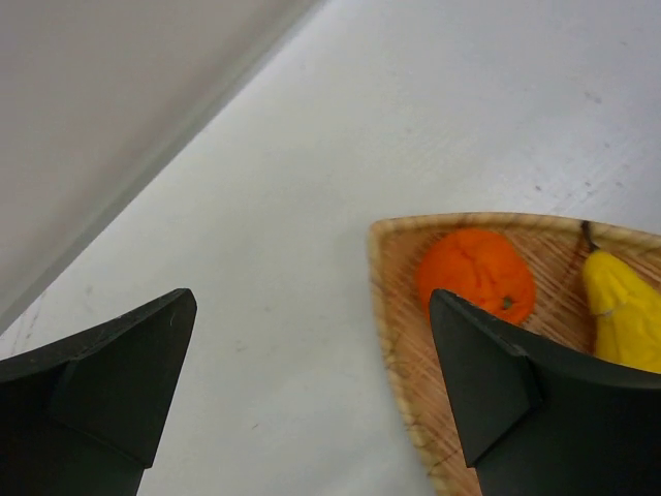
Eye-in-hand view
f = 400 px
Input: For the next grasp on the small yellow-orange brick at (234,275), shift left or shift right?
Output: not in the image
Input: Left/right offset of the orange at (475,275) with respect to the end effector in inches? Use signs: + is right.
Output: 3.4
